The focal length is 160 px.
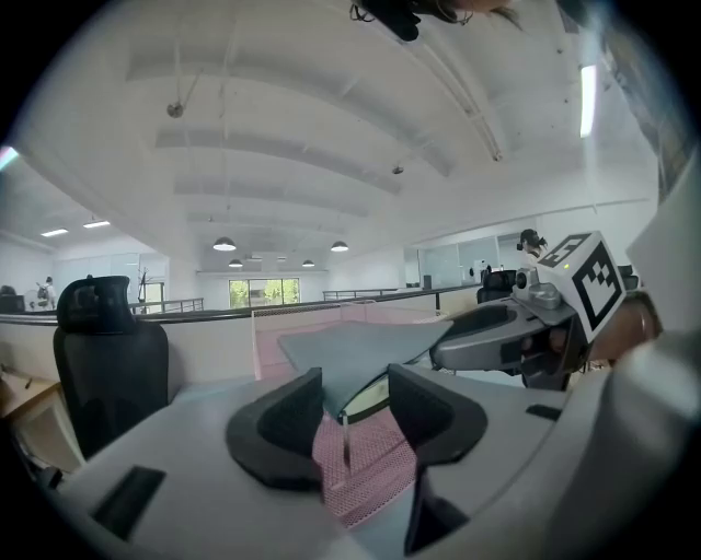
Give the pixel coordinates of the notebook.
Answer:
[362,340]

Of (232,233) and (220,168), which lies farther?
(232,233)

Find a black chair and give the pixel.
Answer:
(110,360)

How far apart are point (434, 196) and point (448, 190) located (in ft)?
1.152

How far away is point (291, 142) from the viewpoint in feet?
7.492

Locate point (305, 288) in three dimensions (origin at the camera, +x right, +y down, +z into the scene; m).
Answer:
(-1.720, 0.207, 5.765)

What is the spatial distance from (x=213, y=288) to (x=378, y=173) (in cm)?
604.2

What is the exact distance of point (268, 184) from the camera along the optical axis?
122.50 inches

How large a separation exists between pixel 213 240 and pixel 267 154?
133.54 inches

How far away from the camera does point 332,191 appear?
3711 millimetres

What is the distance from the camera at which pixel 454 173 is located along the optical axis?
2.887m

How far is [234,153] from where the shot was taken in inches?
83.67

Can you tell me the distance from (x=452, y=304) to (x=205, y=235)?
5.942m

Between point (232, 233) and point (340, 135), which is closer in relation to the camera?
point (340, 135)

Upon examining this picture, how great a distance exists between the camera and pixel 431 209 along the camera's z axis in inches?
135.40

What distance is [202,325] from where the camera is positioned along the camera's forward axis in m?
0.462

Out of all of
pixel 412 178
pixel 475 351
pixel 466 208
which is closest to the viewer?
pixel 475 351

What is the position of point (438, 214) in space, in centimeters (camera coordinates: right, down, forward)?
(193.0, -153.0, 332.7)

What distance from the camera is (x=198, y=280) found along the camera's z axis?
14.140ft
